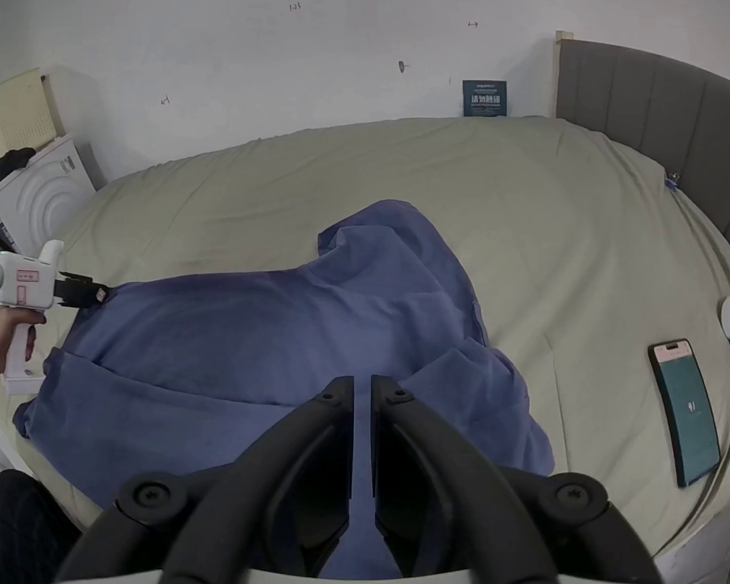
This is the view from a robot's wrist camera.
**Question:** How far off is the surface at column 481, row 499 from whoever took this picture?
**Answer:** Somewhere near 4.8 centimetres.

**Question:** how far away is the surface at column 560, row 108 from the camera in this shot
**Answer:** 71.7 centimetres or so.

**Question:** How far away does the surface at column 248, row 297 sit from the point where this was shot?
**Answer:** Roughly 33.4 centimetres.

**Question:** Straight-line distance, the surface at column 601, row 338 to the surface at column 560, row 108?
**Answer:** Around 93.7 centimetres, point to point.

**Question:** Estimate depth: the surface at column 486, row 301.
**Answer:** About 29.7 centimetres from the camera.

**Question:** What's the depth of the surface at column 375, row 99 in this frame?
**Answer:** 88.7 centimetres.

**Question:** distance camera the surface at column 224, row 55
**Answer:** 73.7 centimetres.

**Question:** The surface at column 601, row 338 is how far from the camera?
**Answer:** Somewhere near 23.8 centimetres.

